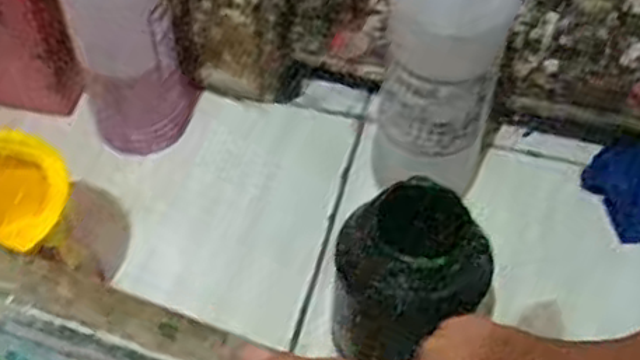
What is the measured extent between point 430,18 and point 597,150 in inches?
10.02

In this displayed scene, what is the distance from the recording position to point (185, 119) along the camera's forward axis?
74.0 centimetres

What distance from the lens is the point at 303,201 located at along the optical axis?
0.757m

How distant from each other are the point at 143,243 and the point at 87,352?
29.4 cm

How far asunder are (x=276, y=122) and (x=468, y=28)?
0.827 ft

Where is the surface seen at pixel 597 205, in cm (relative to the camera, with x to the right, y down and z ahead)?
(21.8, 2.0, 71.8)

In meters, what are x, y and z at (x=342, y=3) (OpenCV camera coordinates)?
(0.017, -0.137, 0.687)

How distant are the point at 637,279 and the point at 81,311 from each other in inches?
19.01

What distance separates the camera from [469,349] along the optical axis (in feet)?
1.276

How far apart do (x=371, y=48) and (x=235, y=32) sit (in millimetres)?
112

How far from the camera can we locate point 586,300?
0.733m

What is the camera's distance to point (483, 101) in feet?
2.060

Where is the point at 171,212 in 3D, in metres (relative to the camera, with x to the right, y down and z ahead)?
(-0.124, 0.027, 0.725)

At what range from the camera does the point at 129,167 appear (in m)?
0.736

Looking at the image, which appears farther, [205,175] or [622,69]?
[205,175]

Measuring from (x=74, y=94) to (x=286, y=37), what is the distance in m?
0.193

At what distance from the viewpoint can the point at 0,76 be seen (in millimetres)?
741

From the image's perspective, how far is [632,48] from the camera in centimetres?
64.6

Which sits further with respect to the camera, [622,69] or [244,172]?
[244,172]

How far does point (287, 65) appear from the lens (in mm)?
749
